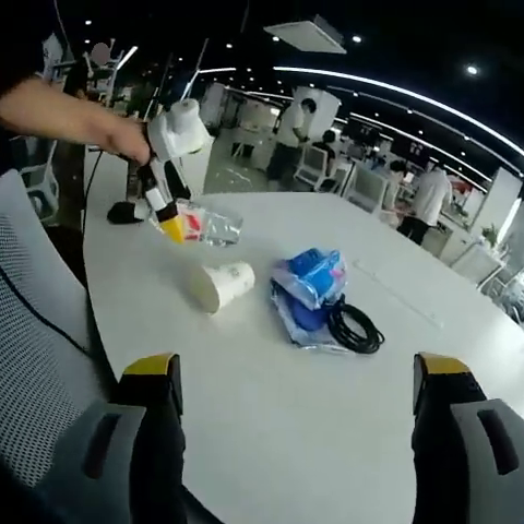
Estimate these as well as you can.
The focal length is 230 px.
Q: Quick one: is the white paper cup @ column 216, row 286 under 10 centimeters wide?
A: Yep
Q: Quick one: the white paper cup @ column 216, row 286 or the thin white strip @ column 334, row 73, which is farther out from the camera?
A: the thin white strip
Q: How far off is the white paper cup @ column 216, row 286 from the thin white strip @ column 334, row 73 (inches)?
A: My estimate is 198.8 inches.
